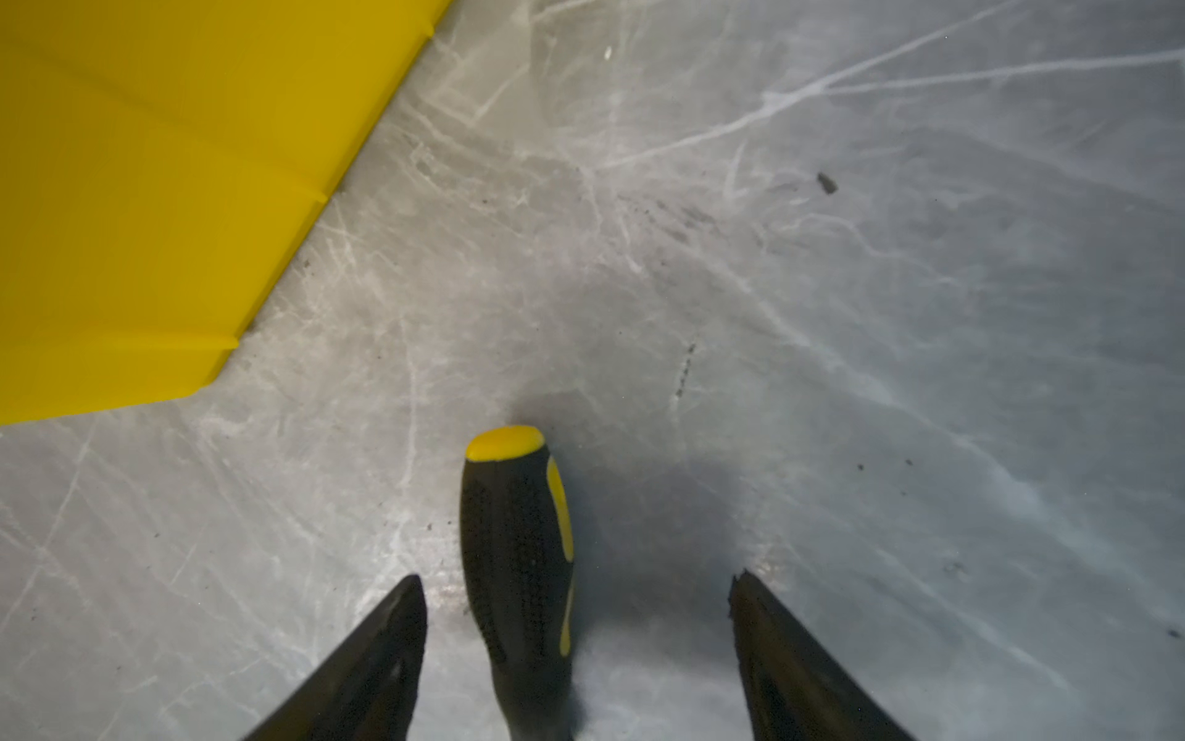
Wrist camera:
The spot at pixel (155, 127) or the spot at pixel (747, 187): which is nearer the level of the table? spot at pixel (747, 187)
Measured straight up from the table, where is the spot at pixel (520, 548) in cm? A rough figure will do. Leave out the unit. 2
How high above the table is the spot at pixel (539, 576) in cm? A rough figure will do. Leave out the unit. 2
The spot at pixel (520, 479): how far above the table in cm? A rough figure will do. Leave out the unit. 2
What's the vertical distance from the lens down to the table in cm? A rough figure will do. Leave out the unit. 11
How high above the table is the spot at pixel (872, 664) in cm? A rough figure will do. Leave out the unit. 0
